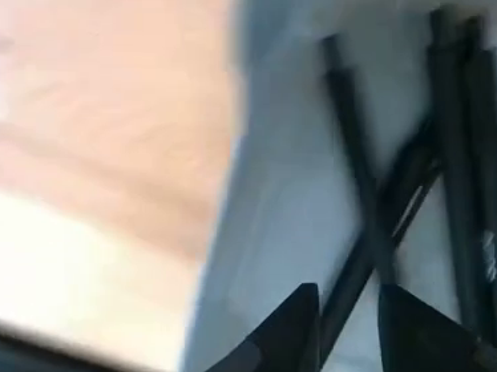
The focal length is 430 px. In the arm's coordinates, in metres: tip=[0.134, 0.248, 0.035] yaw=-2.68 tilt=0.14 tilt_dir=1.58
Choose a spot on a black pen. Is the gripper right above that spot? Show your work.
Black pen: pixel (360, 258)
Spot straight below the gripper: (350, 215)
Error right in the image ≈ 0.005 m
Error up in the image ≈ -0.015 m
Image right, in the arm's axes = (cos(yaw), sin(yaw)) = (cos(-2.68), sin(-2.68)) = (-0.895, -0.445)
Image up, in the arm's axes = (-sin(yaw), cos(yaw)) = (0.445, -0.895)
Move = error right × image right + error up × image up = 0.005 × (-0.895, -0.445) + (-0.015) × (0.445, -0.895) = (-0.011, 0.011) m
Goal = tip + move = (0.134, 0.248) + (-0.011, 0.011) = (0.123, 0.259) m
Distance to move = √((-0.011)² + 0.011²) = 0.016 m
Lined up (within 0.02 m)? 0.016 < 0.02, so yes
